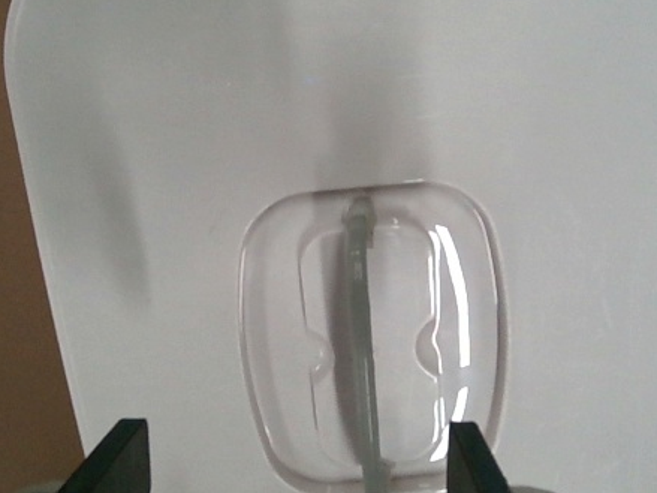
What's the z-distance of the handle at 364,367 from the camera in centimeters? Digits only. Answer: 21.5
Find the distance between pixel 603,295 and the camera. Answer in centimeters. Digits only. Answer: 20.8
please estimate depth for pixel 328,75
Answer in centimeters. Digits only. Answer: 18.7
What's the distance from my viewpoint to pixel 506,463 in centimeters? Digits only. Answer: 22.8
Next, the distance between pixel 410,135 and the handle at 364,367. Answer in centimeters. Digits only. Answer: 8.6
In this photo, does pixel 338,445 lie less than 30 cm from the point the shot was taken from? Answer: Yes.
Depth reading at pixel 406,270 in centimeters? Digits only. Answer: 20.6
